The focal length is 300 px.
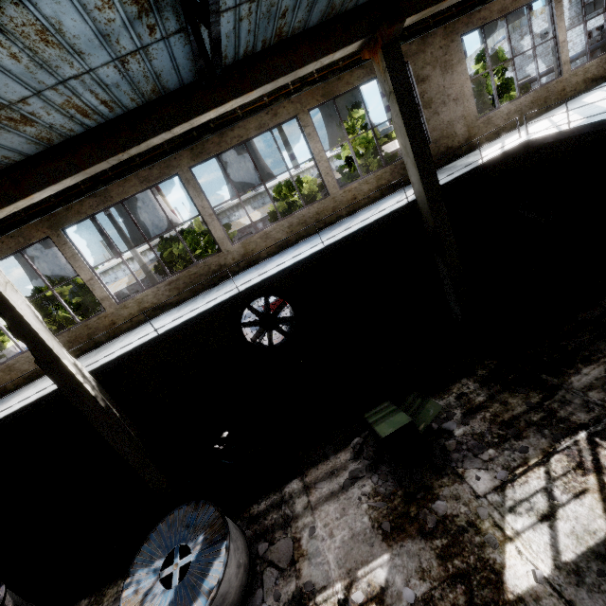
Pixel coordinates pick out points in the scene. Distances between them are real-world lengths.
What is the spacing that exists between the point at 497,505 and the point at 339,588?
2.89 metres

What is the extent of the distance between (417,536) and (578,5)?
5452cm

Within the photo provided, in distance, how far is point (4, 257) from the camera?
871 centimetres

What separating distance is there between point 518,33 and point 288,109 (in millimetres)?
51023

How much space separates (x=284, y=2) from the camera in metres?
7.21

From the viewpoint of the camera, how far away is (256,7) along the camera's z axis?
6.88m

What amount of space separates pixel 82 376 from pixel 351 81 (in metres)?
11.3

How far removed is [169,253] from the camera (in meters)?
23.4

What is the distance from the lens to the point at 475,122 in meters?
10.8

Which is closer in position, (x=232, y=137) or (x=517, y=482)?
(x=517, y=482)

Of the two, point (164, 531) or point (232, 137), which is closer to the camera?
point (164, 531)

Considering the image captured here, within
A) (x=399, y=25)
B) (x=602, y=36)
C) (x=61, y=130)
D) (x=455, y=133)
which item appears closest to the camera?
(x=399, y=25)

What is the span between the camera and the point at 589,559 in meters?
3.96

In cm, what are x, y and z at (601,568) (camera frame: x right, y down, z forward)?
(379, 337, 385)

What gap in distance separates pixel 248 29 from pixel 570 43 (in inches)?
1928

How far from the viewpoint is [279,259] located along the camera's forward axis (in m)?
9.30

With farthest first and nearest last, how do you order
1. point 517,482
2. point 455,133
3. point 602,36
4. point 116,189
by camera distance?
1. point 602,36
2. point 455,133
3. point 116,189
4. point 517,482

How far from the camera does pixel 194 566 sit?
5184 millimetres

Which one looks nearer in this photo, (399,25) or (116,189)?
(399,25)

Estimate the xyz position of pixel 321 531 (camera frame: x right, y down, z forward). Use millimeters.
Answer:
(352, 4357, 5773)

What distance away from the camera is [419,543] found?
4.93m

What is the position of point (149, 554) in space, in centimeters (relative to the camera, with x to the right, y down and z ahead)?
(-287, 470, 566)

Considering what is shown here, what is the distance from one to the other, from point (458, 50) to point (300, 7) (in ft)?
18.9
